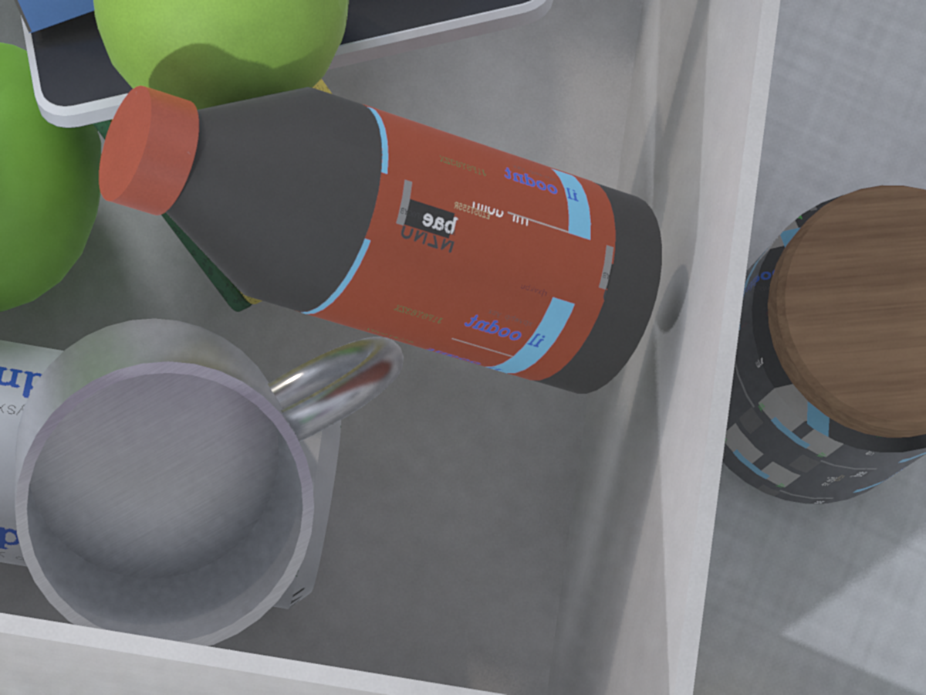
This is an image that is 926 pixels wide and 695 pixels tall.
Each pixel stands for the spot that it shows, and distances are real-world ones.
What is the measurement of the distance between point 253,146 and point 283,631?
23.1cm

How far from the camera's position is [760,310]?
846mm

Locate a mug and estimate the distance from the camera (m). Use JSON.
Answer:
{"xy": [176, 476], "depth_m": 0.836}

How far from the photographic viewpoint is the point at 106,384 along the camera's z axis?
75.6 centimetres

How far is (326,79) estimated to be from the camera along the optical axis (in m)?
0.944

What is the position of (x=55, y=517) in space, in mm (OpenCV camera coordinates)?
(-117, 49, 832)

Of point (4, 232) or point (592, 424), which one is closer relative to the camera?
point (4, 232)

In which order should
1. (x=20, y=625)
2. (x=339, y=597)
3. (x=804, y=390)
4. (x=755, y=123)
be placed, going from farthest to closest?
(x=339, y=597) > (x=804, y=390) > (x=755, y=123) > (x=20, y=625)

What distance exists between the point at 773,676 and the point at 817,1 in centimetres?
22.9

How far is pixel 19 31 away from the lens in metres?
0.934

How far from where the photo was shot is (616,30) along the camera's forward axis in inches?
37.81

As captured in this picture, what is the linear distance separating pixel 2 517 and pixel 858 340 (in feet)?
0.831

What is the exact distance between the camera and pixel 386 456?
0.919 m

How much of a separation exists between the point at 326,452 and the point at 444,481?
0.245 feet

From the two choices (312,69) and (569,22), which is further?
(569,22)

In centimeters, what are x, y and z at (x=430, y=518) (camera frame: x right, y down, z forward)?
(-1.0, 5.4, 91.6)

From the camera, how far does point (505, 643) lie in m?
0.911

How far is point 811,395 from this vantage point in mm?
831
